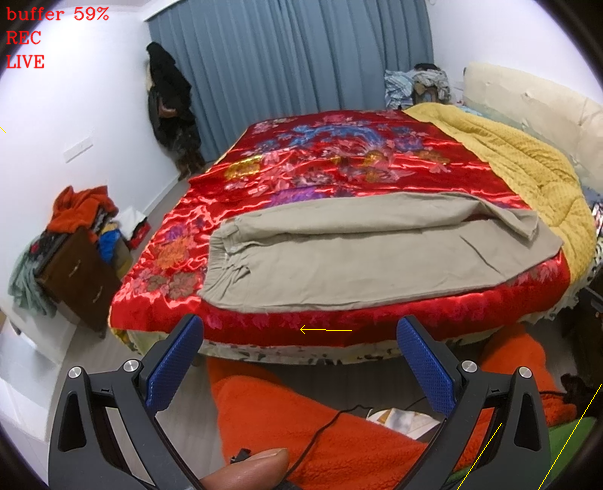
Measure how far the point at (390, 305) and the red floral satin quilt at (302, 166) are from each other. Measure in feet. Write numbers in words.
two feet
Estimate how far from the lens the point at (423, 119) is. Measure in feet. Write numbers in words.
four feet
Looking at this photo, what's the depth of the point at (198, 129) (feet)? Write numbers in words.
eight feet
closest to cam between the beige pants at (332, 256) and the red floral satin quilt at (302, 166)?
the beige pants
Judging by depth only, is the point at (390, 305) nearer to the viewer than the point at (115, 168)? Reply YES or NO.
YES
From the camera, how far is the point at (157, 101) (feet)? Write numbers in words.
six feet
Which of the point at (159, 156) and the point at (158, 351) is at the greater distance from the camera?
the point at (159, 156)
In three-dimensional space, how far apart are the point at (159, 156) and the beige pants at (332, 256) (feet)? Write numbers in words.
eight feet
